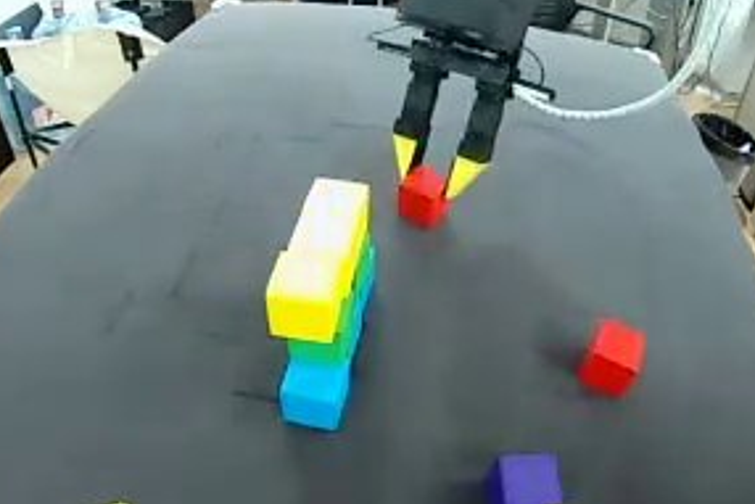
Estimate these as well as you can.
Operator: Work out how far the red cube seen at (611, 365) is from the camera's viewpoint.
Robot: It's roughly 0.30 m from the lens.
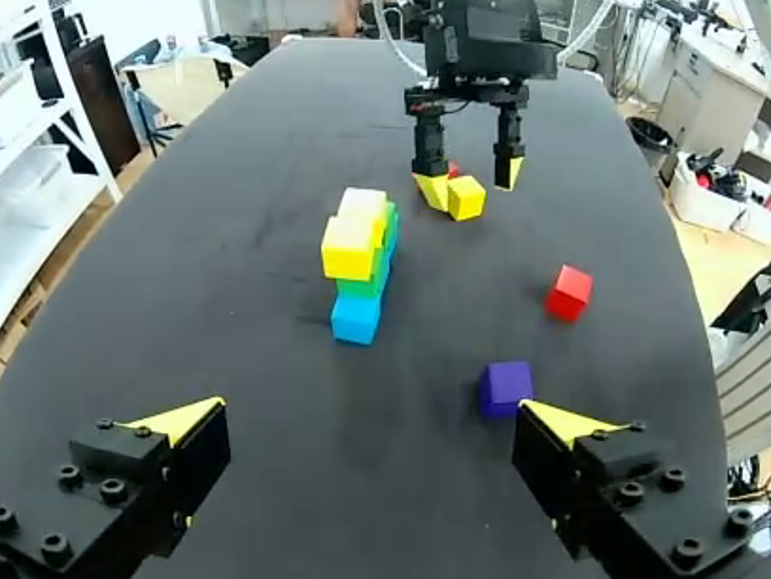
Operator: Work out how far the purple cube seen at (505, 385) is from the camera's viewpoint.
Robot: It's roughly 0.25 m from the lens.
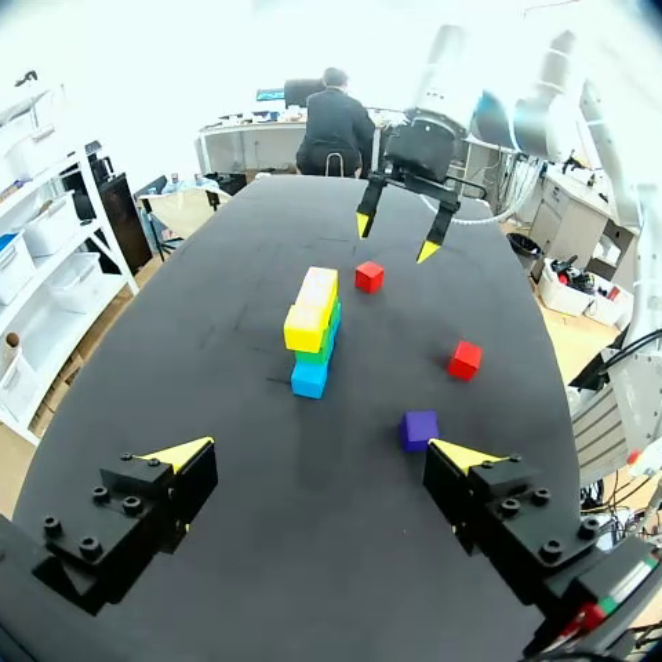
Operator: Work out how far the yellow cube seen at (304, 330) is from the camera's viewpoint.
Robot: It's roughly 0.25 m from the lens.
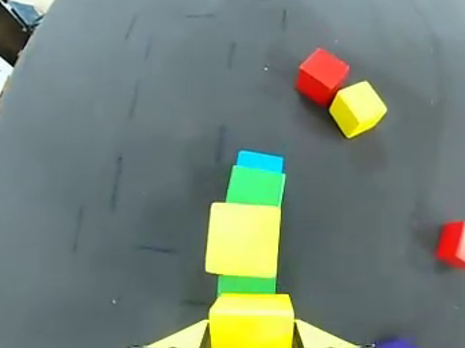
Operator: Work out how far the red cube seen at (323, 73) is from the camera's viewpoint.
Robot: It's roughly 0.19 m from the lens.
